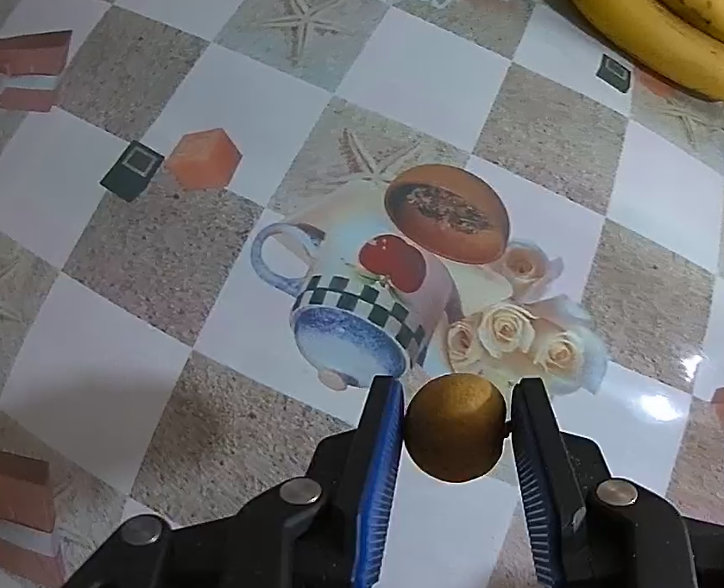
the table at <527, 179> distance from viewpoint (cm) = 22.1
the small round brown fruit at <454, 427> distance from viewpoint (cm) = 11.2
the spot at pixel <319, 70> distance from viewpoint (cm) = 22.7
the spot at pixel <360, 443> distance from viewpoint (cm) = 9.3
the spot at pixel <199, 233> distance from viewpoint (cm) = 20.3
